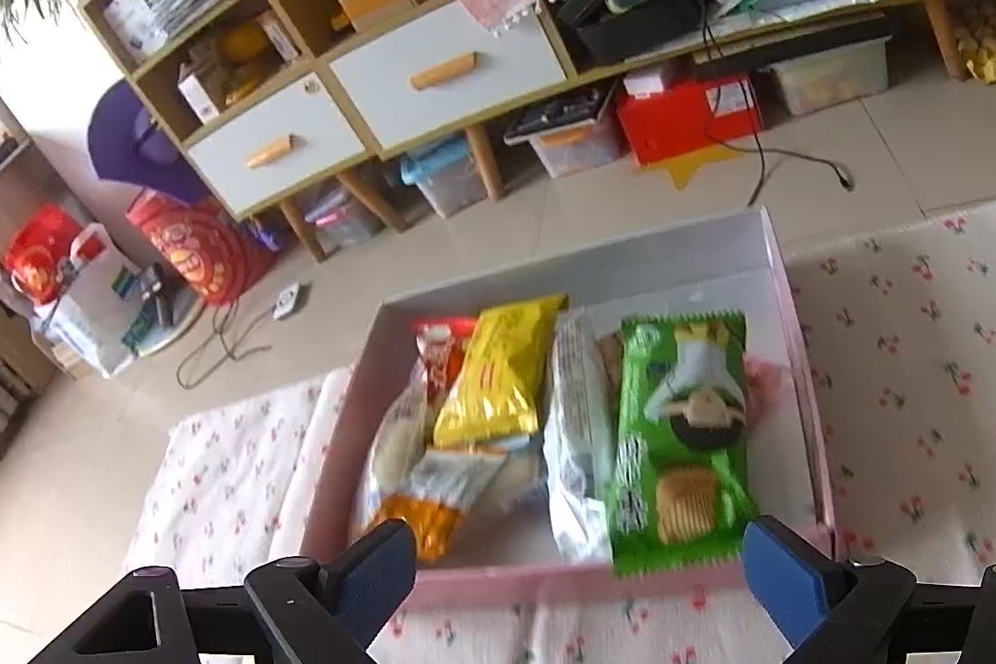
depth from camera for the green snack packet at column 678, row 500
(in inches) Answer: 9.1in
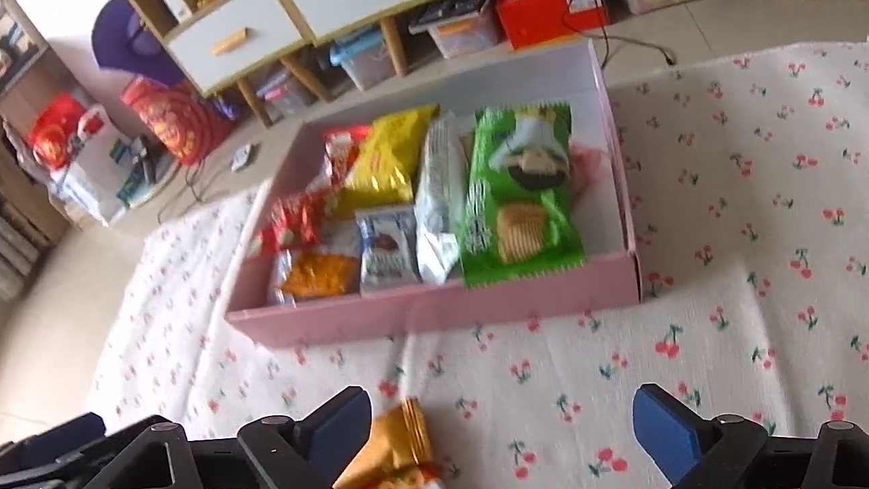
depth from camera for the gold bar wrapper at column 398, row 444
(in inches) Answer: 9.3in
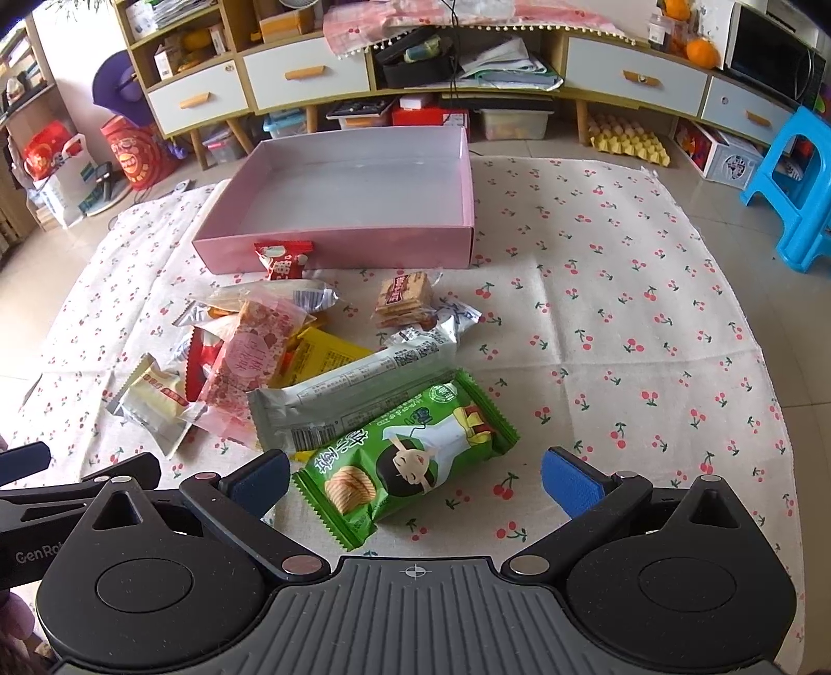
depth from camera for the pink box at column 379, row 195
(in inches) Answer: 15.3in
